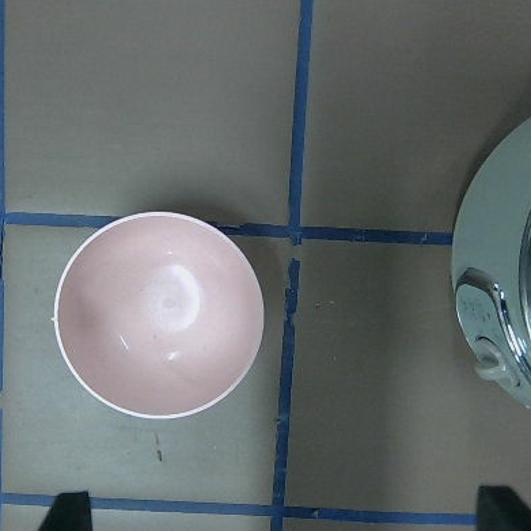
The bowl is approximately 150 millimetres in width.
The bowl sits 508 millimetres from the camera.
